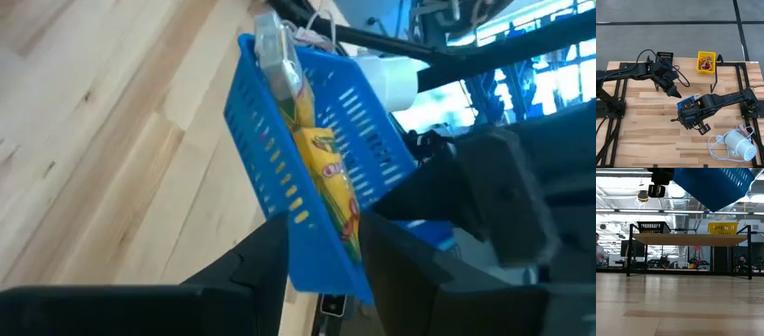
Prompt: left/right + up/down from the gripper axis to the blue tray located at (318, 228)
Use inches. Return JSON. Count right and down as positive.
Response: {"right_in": 0.0, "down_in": 0.8}

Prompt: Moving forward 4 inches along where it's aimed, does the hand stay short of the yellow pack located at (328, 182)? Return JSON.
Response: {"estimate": false}

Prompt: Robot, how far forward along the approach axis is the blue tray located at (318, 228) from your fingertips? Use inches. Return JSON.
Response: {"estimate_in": 1.3}

